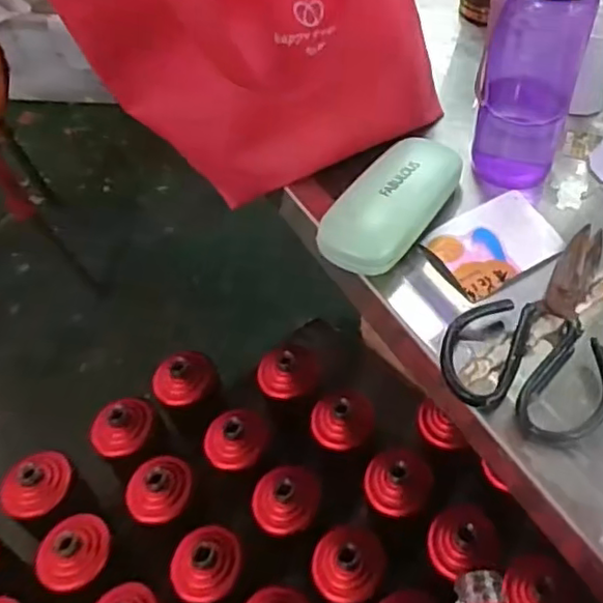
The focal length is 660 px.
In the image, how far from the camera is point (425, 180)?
0.498 m

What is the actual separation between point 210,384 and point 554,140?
0.623m

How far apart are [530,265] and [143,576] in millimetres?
715

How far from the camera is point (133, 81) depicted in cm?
50.2

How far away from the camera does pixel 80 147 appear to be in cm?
155.0

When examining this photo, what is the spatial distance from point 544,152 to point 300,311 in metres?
0.863

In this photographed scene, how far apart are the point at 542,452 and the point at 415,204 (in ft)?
0.644

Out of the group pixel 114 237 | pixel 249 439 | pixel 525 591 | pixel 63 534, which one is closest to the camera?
pixel 525 591

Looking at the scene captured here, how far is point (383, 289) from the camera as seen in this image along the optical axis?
0.495 m

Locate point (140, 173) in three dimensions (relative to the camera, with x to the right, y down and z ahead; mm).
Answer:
(-381, -315, 1626)

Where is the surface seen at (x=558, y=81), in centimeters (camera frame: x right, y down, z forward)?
(19.4, -16.5, 45.8)

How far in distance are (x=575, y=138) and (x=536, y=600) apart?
49.4 centimetres

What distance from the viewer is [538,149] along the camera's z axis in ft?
1.662

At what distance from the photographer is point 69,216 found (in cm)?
155.1

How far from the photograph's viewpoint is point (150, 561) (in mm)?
969

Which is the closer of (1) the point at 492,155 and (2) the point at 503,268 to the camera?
(2) the point at 503,268

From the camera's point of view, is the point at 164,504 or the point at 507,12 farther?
the point at 164,504

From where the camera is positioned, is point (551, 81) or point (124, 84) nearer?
point (551, 81)

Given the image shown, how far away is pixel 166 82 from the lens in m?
0.501

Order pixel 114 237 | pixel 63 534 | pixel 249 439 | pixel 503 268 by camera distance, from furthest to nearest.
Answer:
1. pixel 114 237
2. pixel 249 439
3. pixel 63 534
4. pixel 503 268

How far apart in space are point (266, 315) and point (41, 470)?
56.4cm

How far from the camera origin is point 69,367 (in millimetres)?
1307

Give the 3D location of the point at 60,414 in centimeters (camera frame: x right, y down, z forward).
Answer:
(-42.0, 19.2, 128.9)
